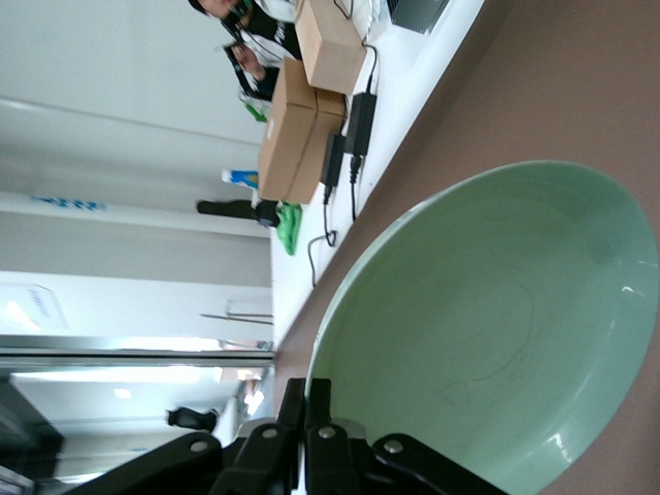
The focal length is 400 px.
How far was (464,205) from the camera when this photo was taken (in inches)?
6.07

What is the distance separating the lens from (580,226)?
0.17 meters

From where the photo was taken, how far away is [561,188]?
0.16 metres

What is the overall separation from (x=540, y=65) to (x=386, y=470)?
1.198 ft

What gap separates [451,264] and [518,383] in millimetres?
85

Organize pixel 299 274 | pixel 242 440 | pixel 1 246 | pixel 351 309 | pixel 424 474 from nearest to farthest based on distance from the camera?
1. pixel 424 474
2. pixel 242 440
3. pixel 351 309
4. pixel 299 274
5. pixel 1 246

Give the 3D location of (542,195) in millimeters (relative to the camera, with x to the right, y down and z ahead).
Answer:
(85, -23, 161)

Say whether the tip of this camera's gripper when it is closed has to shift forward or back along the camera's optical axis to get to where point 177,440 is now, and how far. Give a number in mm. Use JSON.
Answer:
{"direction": "back", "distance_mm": 51}

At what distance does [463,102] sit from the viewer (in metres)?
0.44

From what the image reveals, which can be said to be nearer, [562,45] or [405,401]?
[405,401]

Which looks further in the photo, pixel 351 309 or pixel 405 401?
pixel 405 401

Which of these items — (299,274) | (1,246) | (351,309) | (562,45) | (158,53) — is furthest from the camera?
(1,246)

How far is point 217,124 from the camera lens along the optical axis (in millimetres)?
2615

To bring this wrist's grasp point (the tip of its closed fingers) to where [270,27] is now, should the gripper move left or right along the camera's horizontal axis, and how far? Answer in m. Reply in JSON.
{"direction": "left", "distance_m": 0.235}

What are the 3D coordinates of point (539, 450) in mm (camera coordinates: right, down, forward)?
(108, 104, 207)

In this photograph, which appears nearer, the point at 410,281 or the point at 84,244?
the point at 410,281

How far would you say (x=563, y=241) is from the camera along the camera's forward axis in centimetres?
17.9

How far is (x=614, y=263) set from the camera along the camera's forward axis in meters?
0.18

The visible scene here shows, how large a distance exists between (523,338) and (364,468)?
12.5cm

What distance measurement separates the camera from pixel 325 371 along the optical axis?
0.16 meters

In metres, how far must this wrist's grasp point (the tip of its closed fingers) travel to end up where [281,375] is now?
1.04

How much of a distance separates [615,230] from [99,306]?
3230 mm

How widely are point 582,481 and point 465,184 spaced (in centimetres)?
25.7

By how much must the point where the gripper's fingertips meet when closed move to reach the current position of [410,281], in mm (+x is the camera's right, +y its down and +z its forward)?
(43, -50, 2)

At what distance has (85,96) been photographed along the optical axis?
93.08 inches

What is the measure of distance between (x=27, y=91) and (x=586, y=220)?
299.3 cm

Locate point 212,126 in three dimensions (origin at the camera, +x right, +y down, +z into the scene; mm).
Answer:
(-790, -826, 2618)
